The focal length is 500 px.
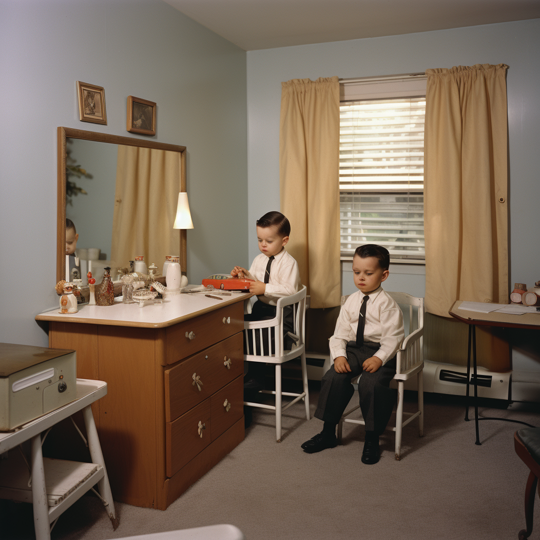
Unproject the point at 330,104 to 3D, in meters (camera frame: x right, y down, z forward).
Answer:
(0.42, -1.15, 3.44)

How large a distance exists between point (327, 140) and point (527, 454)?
236cm

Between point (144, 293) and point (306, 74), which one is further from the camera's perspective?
point (306, 74)

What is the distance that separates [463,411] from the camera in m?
3.19

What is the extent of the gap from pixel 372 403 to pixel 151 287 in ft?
4.07

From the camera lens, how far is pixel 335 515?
2031 millimetres

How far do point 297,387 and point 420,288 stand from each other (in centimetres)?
113

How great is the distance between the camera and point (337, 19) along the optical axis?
3096 millimetres

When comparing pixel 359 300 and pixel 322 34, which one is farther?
pixel 322 34

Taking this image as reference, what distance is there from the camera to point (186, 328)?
2123 millimetres

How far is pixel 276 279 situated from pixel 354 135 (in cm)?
131

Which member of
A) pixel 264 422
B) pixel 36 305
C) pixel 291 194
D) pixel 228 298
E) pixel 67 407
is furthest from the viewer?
pixel 291 194

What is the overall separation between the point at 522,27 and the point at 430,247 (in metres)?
1.47

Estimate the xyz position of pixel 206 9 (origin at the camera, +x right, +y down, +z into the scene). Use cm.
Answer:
(-37, -152, 292)

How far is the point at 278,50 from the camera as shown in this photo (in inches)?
143

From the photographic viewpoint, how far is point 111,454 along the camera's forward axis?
2.06m

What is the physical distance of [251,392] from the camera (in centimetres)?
296

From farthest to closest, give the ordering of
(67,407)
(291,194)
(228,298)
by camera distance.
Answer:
(291,194), (228,298), (67,407)

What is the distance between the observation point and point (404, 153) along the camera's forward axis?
3.46 metres

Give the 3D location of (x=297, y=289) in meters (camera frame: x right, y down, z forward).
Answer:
(0.16, 0.12, 2.95)

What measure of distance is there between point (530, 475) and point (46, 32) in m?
2.53

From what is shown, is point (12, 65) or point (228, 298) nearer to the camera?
point (12, 65)

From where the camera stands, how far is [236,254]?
3711 mm
